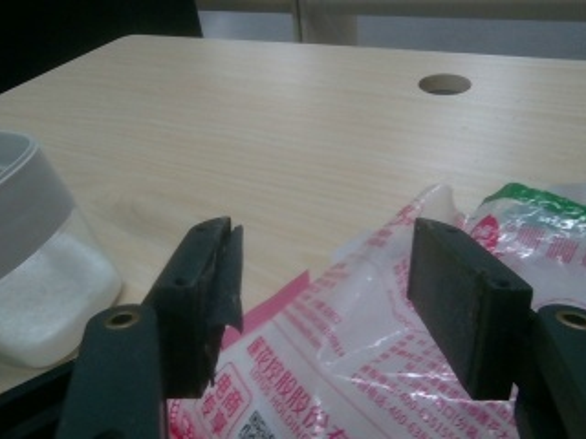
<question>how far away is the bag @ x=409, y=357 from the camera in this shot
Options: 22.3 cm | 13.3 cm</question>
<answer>13.3 cm</answer>
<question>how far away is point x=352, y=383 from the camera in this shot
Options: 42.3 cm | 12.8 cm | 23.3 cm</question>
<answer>12.8 cm</answer>
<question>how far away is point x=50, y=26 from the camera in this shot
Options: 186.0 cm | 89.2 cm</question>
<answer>89.2 cm</answer>
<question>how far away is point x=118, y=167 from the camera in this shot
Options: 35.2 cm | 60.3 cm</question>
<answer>35.2 cm</answer>
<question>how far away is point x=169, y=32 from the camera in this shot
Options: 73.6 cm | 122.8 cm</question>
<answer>122.8 cm</answer>
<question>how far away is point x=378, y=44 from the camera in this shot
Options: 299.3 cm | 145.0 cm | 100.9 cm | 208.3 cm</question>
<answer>208.3 cm</answer>
